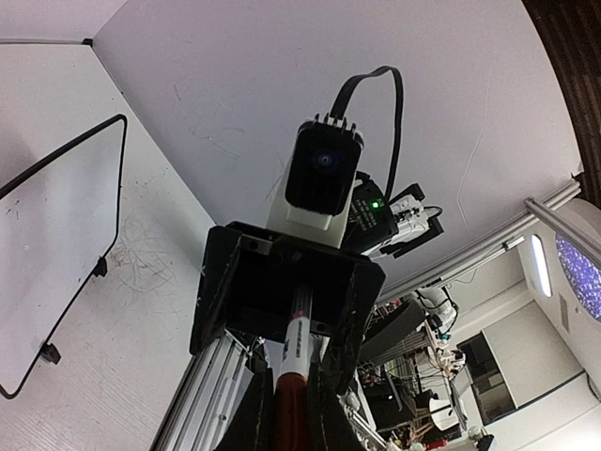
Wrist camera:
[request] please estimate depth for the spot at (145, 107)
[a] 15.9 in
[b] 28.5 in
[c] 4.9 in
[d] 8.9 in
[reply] [b]
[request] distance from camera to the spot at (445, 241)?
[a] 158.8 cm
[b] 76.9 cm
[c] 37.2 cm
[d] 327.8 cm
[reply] [b]
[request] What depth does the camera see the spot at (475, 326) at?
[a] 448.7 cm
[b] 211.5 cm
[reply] [a]
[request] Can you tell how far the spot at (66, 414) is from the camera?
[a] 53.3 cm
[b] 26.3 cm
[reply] [b]
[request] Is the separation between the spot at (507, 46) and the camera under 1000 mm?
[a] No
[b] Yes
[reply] [b]
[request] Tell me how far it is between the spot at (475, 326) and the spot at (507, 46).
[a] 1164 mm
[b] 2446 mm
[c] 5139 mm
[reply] [c]
